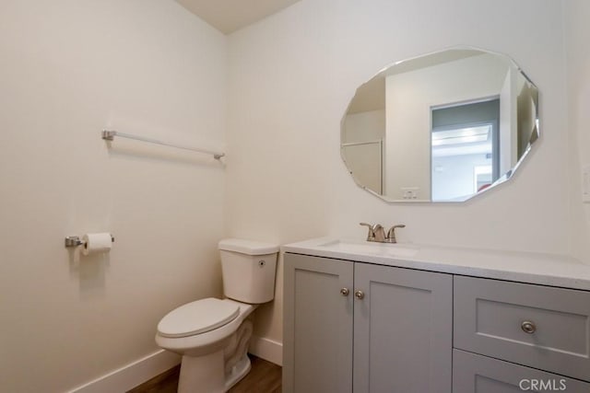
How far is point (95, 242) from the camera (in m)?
1.333
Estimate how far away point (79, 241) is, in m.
1.330
